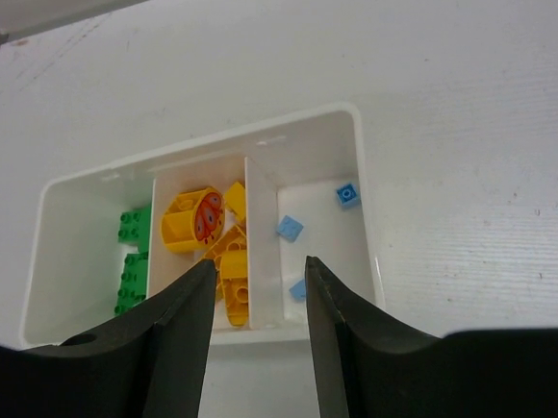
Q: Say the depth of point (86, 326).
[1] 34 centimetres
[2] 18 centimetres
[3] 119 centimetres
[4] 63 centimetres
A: 1
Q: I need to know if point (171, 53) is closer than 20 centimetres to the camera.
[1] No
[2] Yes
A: 1
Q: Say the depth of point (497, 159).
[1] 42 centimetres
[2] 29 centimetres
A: 2
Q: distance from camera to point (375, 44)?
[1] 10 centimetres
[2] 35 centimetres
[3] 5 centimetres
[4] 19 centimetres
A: 2
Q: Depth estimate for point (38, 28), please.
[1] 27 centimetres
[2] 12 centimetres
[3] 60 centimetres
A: 3
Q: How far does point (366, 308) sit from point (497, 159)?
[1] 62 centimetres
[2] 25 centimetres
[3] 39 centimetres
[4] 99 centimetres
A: 2
